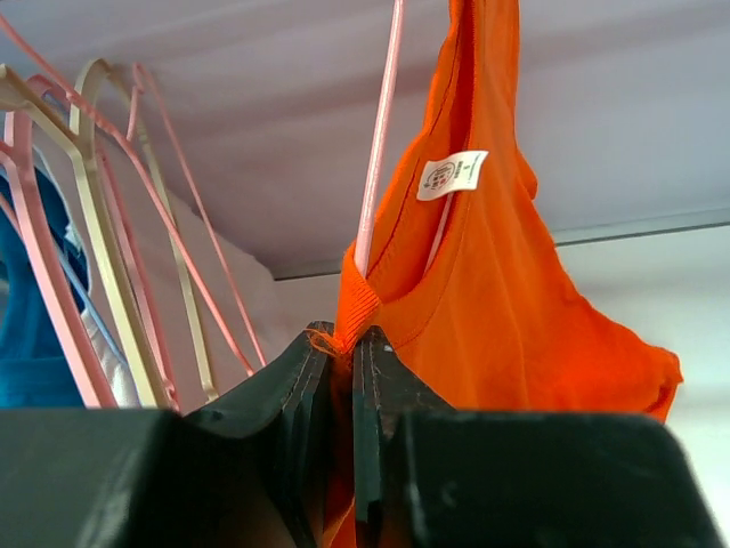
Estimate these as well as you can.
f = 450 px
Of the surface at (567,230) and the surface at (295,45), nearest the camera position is the surface at (295,45).
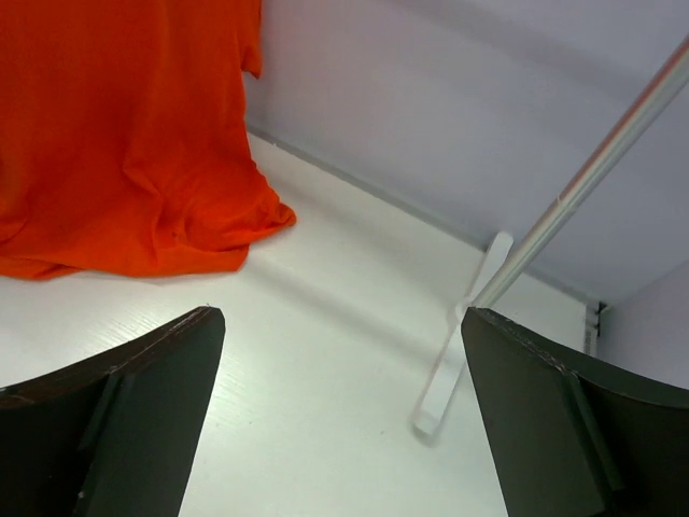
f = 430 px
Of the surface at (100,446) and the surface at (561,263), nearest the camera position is the surface at (100,446).
